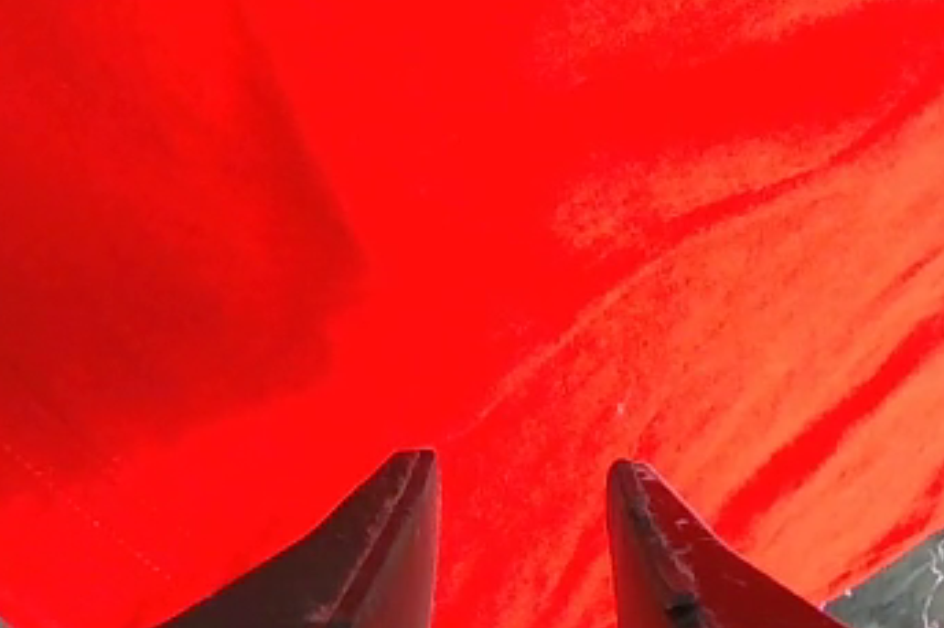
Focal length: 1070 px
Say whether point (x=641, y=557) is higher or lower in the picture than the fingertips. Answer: lower
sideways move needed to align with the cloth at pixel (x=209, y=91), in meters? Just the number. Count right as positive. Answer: -0.037
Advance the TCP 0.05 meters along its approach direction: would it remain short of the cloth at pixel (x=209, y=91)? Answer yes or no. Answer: no
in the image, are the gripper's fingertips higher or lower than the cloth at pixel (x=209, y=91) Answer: lower
